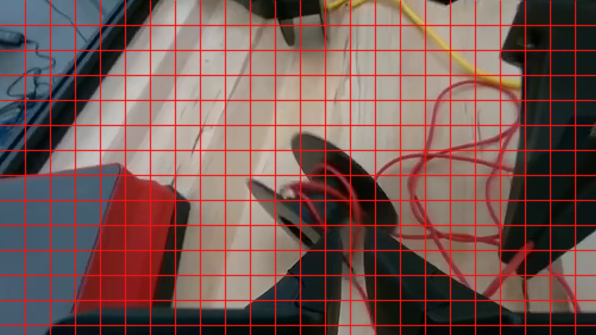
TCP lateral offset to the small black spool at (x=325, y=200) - 0.9 centimeters to the left.
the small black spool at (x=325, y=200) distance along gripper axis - 4.1 centimeters.
